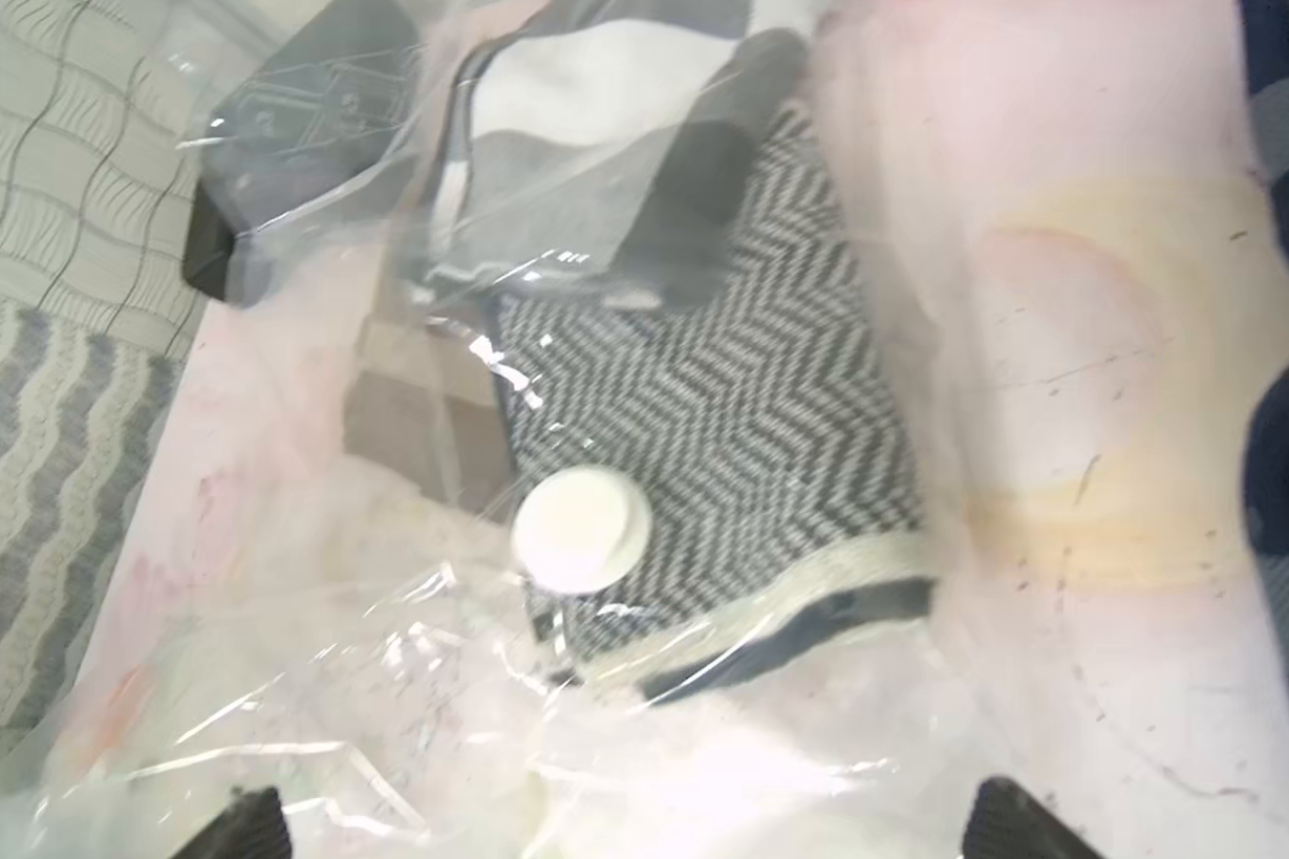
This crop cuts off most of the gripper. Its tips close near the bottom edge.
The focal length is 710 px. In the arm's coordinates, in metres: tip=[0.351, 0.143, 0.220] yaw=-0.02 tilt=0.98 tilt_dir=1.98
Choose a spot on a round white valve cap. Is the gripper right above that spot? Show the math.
Round white valve cap: at (587, 518)
Where the gripper would land: (918, 774)
Gap right in the picture ≈ -0.096 m
Gap up in the picture ≈ 0.086 m
Picture right, in the arm's axes = (cos(yaw), sin(yaw)) = (cos(-0.02), sin(-0.02)) = (1.000, -0.020)
Picture up, in the arm's axes = (-sin(yaw), cos(yaw)) = (0.020, 1.000)
Move = gap right × picture right + gap up × picture up = -0.096 × (1.000, -0.020) + 0.086 × (0.020, 1.000) = (-0.094, 0.088) m
Goal = tip + move = (0.351, 0.143) + (-0.094, 0.088) = (0.257, 0.231) m
Distance to move = √((-0.094)² + 0.088²) = 0.129 m
Lined up (within 0.02 m)? 0.129 ≥ 0.02, so no
